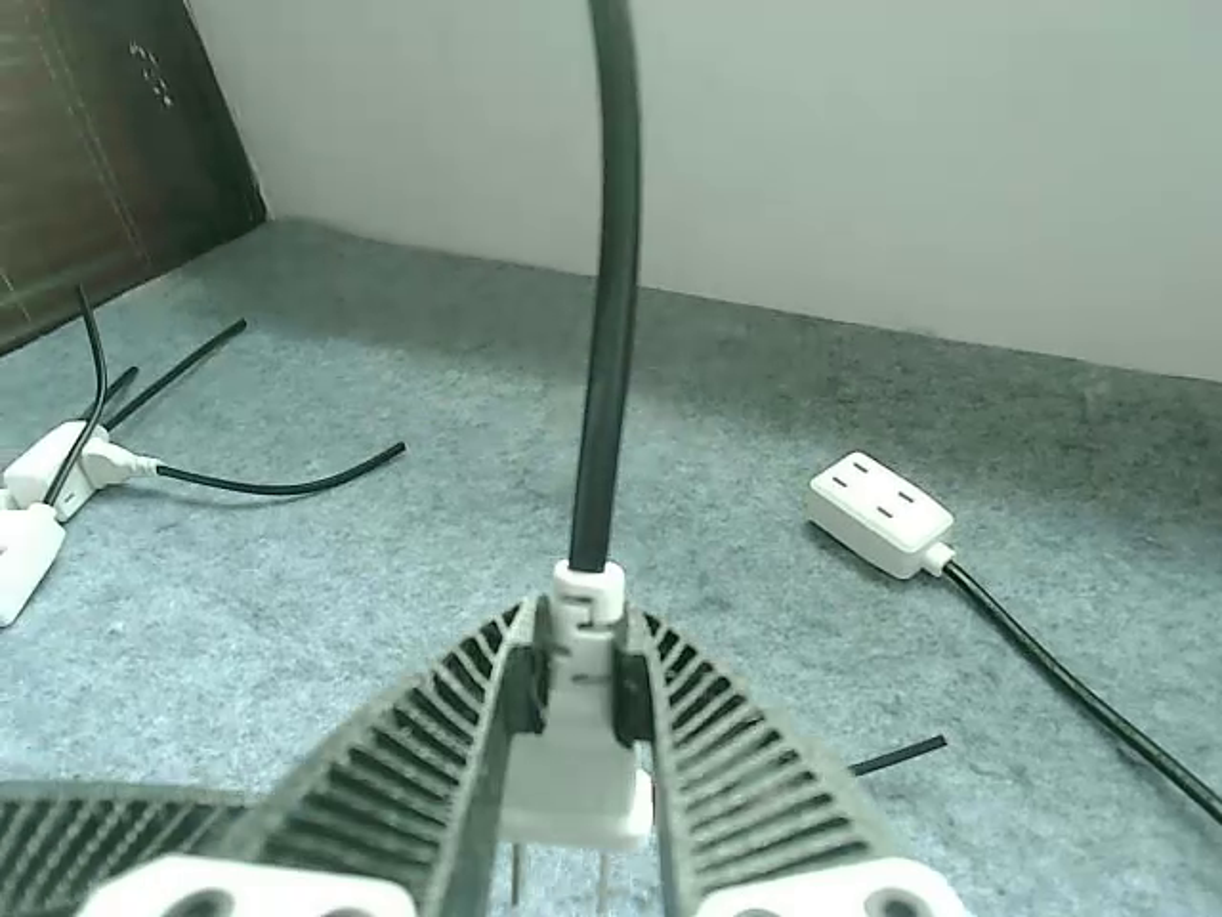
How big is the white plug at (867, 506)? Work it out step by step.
Physical span ≈ 5.5 cm
Endpoints: (821, 473), (945, 562)
Span in pixels = √((945 - 821)² + (562 - 473)²) = 153 px
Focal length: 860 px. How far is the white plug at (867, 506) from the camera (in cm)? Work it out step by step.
Depth = focal length × physical span / span in pixels = 860 × 5.5 / 153 = 30.9 cm
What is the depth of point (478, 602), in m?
0.332
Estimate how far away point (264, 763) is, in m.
0.286
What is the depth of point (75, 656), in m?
0.337
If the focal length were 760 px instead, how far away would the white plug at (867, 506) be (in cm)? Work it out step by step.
Depth = focal length × physical span / span in pixels = 760 × 5.5 / 153 = 27.3 cm
